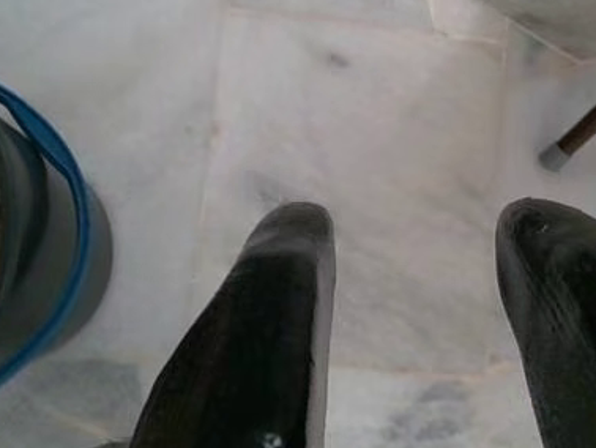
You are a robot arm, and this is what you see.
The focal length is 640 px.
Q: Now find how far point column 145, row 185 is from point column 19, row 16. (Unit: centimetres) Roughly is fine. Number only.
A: 24
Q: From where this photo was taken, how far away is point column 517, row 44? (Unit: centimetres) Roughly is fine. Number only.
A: 69
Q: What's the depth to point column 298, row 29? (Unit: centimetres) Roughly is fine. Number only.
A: 70
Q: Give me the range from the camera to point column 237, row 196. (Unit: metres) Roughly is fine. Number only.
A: 0.69
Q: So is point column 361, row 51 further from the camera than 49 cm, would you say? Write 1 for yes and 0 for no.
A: 1
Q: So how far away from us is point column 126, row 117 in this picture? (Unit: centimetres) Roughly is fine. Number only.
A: 69
